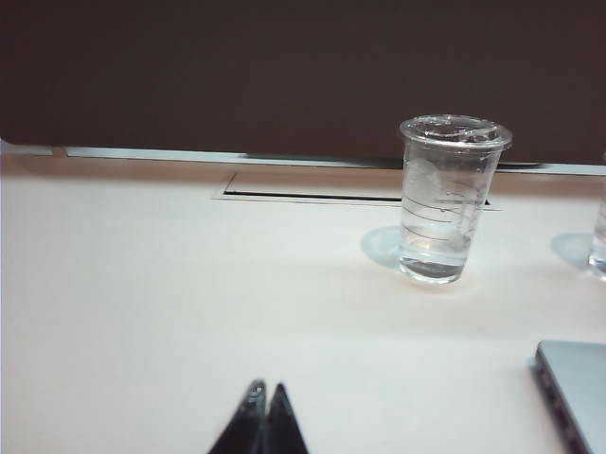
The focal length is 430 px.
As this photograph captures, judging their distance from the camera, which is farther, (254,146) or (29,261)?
(254,146)

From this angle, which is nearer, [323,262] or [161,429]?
[161,429]

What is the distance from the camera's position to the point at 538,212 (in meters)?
0.599

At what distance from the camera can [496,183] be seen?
27.26 inches

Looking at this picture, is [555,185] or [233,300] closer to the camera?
[233,300]

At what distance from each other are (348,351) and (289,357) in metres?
0.048

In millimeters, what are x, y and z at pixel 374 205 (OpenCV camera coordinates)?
(90, -32, 607)

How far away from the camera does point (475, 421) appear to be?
0.943ft

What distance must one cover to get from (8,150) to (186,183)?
1.256 feet

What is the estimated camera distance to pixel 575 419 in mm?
260

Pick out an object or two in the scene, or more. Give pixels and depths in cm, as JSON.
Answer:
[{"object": "coffee cup", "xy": [448, 199], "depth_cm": 38.0}]

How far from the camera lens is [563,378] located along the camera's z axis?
0.947 ft

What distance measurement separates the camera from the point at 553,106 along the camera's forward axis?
2.139ft

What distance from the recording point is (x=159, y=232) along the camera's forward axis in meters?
0.521

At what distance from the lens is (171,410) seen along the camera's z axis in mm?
291

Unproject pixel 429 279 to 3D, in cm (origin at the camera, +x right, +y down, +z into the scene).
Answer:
(11.9, 5.2, 43.1)

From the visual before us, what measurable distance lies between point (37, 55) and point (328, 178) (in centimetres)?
48.2

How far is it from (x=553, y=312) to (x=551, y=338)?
40 millimetres
